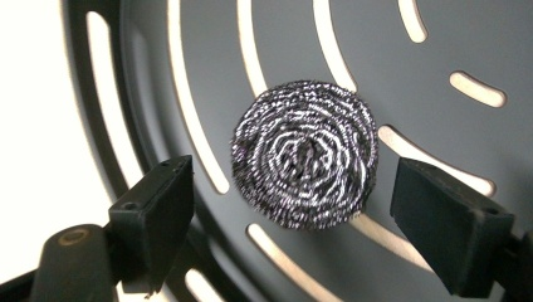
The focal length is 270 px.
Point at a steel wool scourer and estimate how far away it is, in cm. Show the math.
Position in the image: (306, 154)
Opposite edges: (304, 81), (304, 229)
Span in pixels = 229 - 81 = 148 px
Physical span ≈ 5.6 cm
Distance = focal length × physical span / span in pixels = 270 × 5.6 / 148 = 10.2 cm
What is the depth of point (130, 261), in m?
0.065
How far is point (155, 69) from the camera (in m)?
0.152
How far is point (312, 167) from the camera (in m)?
0.097
